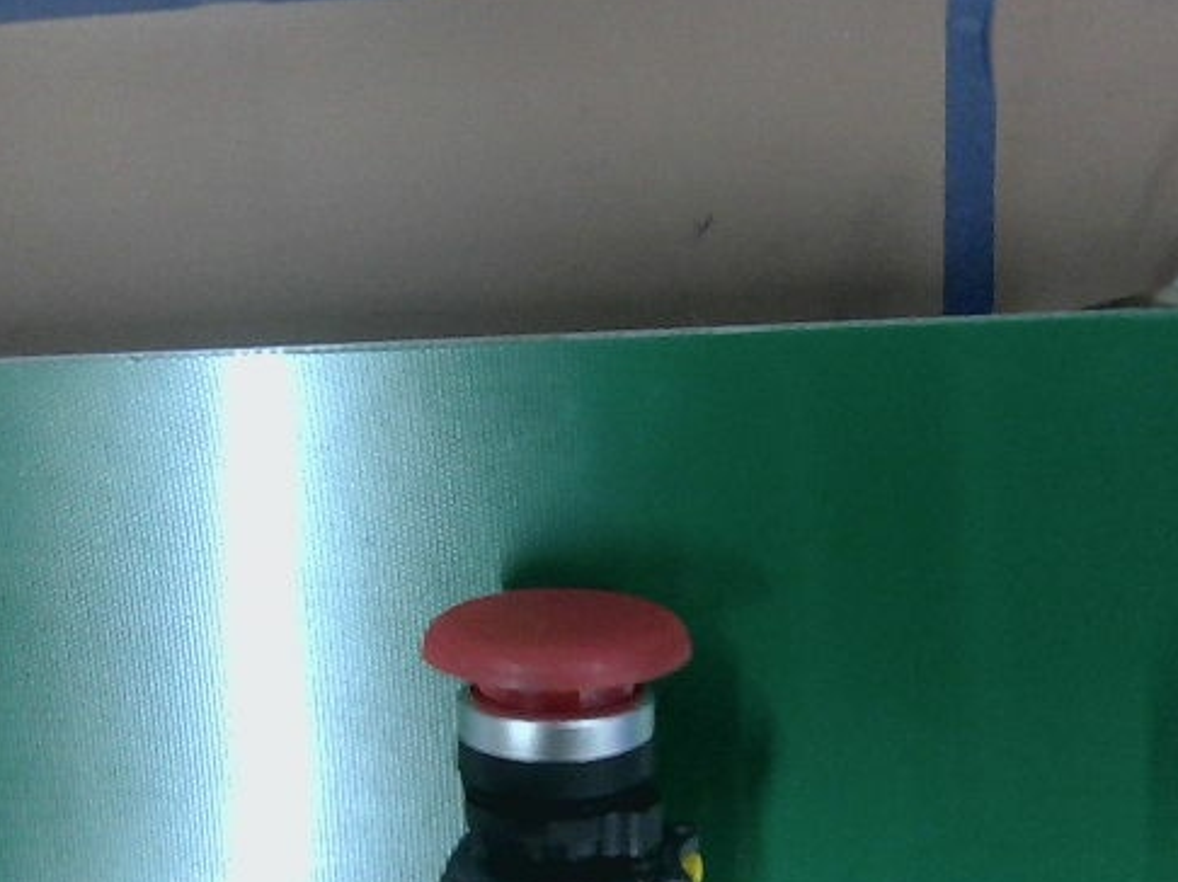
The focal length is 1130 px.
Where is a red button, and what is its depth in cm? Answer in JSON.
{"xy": [551, 650], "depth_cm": 15.7}
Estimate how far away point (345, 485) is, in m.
0.184
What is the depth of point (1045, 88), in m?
0.230
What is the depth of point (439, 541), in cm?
18.4
